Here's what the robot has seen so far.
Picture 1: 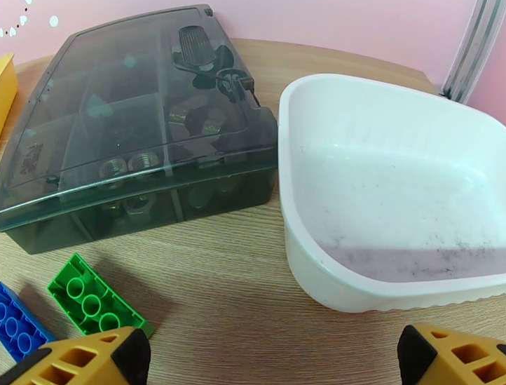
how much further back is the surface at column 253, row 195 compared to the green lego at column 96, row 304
5.2 cm.
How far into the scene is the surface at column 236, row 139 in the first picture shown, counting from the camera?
15.6 cm.
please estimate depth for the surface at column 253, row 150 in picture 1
15.2 cm.
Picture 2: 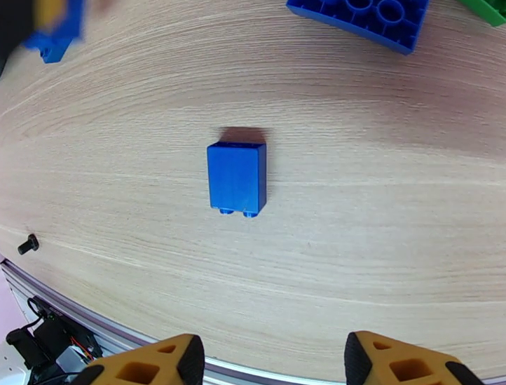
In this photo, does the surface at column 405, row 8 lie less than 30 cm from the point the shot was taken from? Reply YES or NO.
YES.
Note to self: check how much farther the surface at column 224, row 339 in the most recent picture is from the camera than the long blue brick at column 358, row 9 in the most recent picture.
13.6 cm.
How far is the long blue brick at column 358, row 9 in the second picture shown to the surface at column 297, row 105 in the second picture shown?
6.5 cm.
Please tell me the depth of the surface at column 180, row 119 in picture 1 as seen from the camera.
16.6 cm.
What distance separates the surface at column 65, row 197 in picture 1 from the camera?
13.2 cm.
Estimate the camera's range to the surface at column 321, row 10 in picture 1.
33.9 cm.
